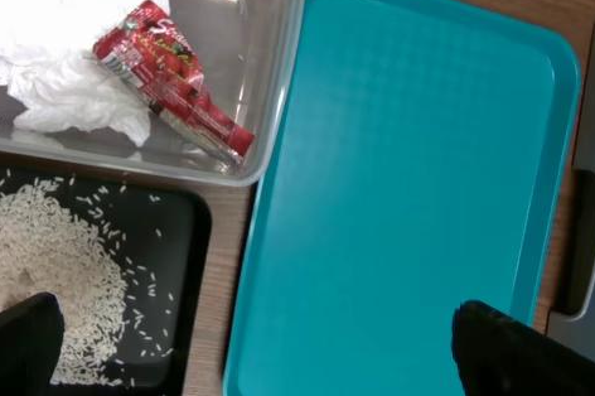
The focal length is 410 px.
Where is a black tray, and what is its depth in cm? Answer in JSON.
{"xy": [145, 209], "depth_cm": 33.7}
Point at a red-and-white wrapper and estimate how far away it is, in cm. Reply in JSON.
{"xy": [145, 51], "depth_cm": 29.3}
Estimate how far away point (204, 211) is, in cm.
34.8
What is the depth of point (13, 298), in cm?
31.9
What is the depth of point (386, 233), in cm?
38.5
